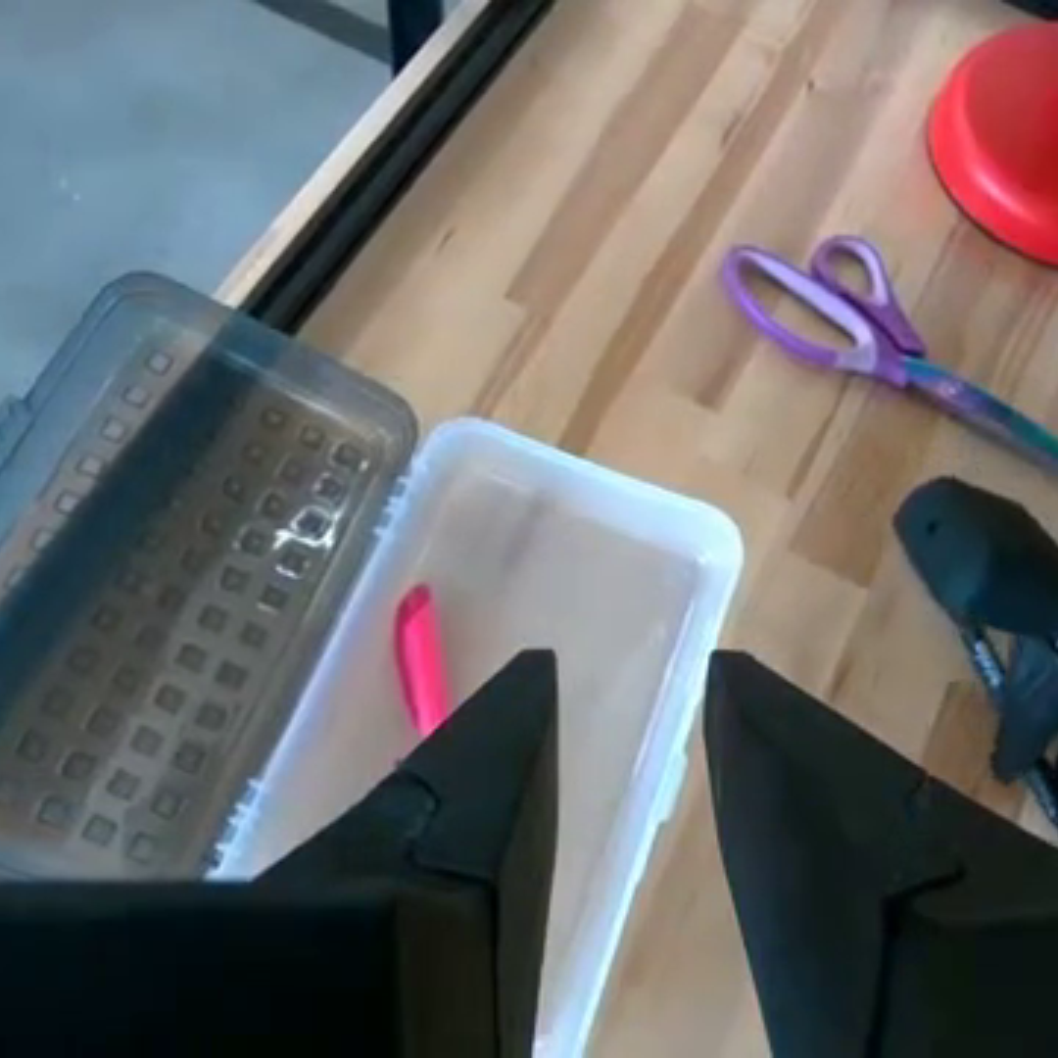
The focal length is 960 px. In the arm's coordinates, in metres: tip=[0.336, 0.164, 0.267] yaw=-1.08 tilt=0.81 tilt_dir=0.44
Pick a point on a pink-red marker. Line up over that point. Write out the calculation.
Pink-red marker: at (412, 653)
Going straight down, the gripper lands at: (549, 914)
Offset right in the picture ~ -0.054 m
Offset up in the picture ~ 0.094 m
Picture right, in the arm's axes = (cos(yaw), sin(yaw)) = (cos(-1.08), sin(-1.08)) = (0.471, -0.882)
Picture up, in the arm's axes = (-sin(yaw), cos(yaw)) = (0.882, 0.471)
Move = offset right * picture right + offset up * picture up = -0.054 * (0.471, -0.882) + 0.094 * (0.882, 0.471) = (0.057, 0.092) m
New position = tip + move = (0.336, 0.164) + (0.057, 0.092) = (0.393, 0.256) m
Distance to move = sqrt(0.057**2 + 0.092**2) = 0.108 m
Lined up before the move (within 0.02 m)? 0.108 >= 0.02, so no
